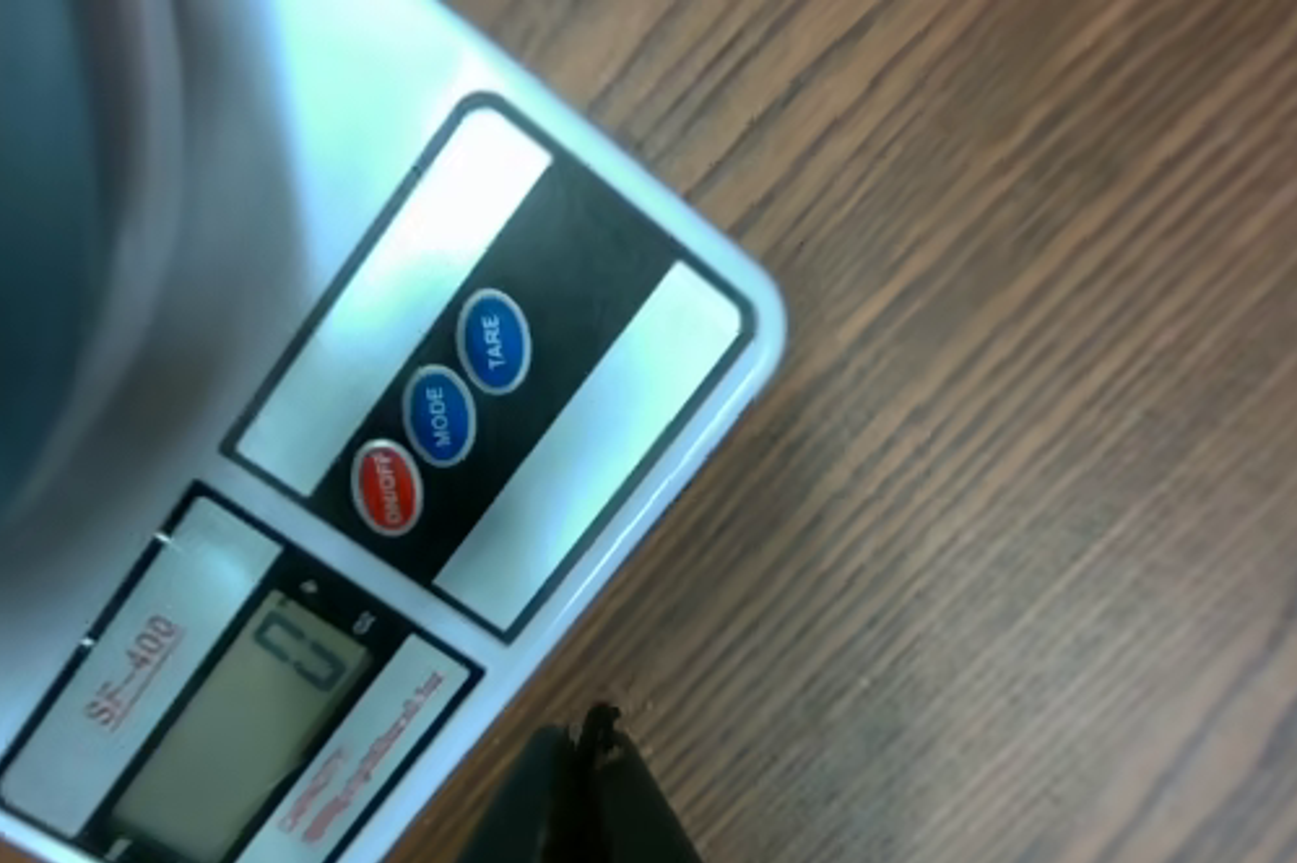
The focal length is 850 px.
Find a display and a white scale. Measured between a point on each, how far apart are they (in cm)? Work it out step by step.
Display: pixel (289, 666), depth ≈ 13.9 cm
White scale: pixel (463, 339), depth ≈ 12.9 cm
Gap across the image ≈ 6.1 cm
Depth gap = 13.9 - 12.9 = 1.0 cm
Distance = sqrt(gap across the image^2 + depth gap^2) = sqrt(6.1^2 + 1.0^2) = 6.2 cm
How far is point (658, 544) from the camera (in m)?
0.15
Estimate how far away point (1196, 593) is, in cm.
15.3
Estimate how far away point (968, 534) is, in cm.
15.2
